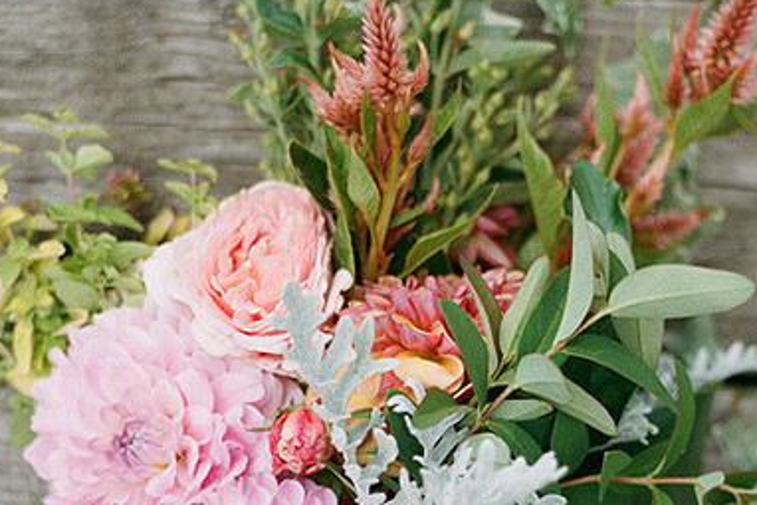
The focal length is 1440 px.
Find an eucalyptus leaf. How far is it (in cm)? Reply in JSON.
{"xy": [678, 292], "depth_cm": 43.9}
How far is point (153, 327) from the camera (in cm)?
49.6
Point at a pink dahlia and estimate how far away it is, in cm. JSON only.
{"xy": [145, 418], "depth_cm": 48.2}
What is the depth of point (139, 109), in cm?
62.4
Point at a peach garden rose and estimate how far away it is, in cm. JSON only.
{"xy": [246, 270], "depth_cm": 48.2}
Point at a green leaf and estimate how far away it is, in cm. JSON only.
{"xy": [577, 274], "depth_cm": 44.2}
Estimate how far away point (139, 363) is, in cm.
48.9
